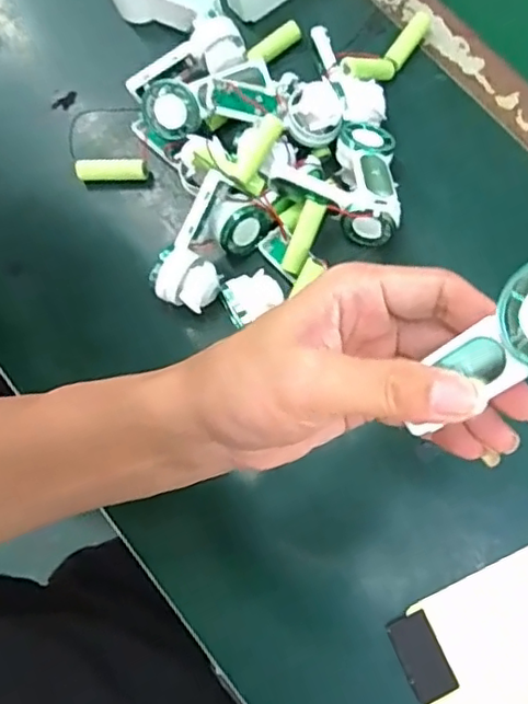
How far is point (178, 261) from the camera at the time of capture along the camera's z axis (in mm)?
463

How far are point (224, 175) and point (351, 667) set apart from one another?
33.2 cm

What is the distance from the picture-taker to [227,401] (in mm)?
260

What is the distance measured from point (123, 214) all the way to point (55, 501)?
265 millimetres

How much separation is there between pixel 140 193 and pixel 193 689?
0.362 meters

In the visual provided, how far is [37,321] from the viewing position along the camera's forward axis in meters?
0.520

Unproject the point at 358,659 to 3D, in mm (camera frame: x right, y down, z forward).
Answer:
(61, 194, 390)

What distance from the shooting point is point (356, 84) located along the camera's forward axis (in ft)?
1.610

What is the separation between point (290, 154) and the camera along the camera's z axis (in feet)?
1.568

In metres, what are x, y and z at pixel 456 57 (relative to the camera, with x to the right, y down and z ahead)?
(0.160, -0.237, 0.527)

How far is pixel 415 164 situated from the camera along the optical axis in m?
0.503

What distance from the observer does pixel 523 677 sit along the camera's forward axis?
36.3 centimetres

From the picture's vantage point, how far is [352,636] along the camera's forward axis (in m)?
0.397

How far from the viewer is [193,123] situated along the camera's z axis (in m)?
0.512

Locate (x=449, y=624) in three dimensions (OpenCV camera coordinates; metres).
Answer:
(0.117, 0.171, 0.380)
